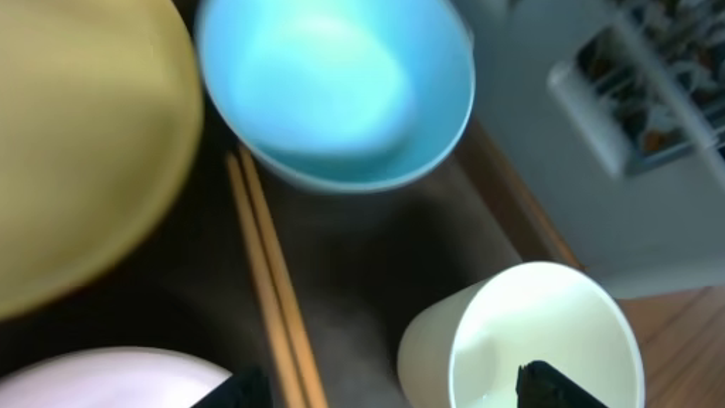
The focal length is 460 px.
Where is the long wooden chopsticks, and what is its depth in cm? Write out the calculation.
Position in the image: (271, 281)
Edges: (264, 320), (299, 310)
Apparent span = √((299 - 264)² + (320 - 310)²) = 36 px
Actual span ≈ 1.6 cm
Depth = focal length × actual span / apparent span = 460 × 1.6 / 36 = 20.4 cm
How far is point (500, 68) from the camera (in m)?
0.234
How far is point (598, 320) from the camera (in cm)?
16.5
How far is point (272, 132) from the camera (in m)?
0.226
